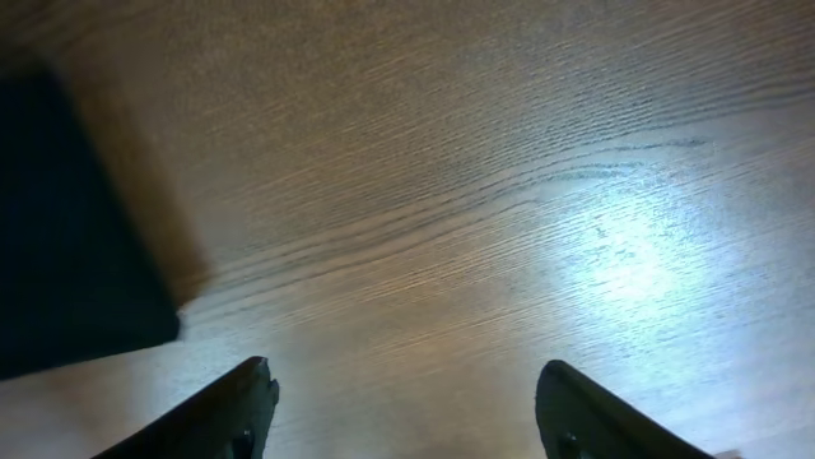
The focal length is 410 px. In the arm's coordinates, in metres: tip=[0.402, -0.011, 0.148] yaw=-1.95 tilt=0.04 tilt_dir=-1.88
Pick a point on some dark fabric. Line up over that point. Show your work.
Dark fabric: at (85, 304)
Where the gripper would land: (394, 175)
Error right in the picture ≈ -0.203 m
Error up in the picture ≈ -0.085 m
Picture right, in the arm's axes = (cos(yaw), sin(yaw)) = (cos(-1.95), sin(-1.95)) = (-0.370, -0.929)
Picture up, in the arm's axes = (-sin(yaw), cos(yaw)) = (0.929, -0.370)
Move = error right * picture right + error up * picture up = -0.203 * (-0.370, -0.929) + (-0.085) * (0.929, -0.370) = (-0.004, 0.220) m
Target = tip + move = (0.402, -0.011) + (-0.004, 0.220) = (0.398, 0.209) m
Length of the move = sqrt((-0.004)^2 + 0.220^2) = 0.220 m
Lined up already (within 0.02 m)? 0.220 >= 0.02, so no
